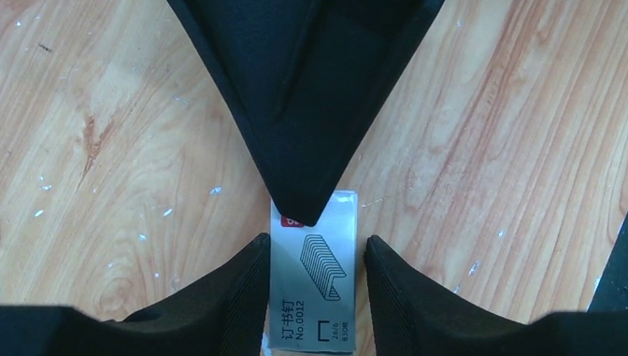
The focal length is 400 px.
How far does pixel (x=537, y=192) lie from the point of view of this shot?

15.0 centimetres.

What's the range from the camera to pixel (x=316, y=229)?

13.7 centimetres.

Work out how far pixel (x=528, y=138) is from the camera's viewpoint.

15.3 centimetres.

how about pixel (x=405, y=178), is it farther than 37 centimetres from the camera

Nope.

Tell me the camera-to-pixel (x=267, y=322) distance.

14.7 centimetres.

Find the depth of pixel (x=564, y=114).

15.3 centimetres.

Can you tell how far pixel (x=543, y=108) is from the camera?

15.4 centimetres.

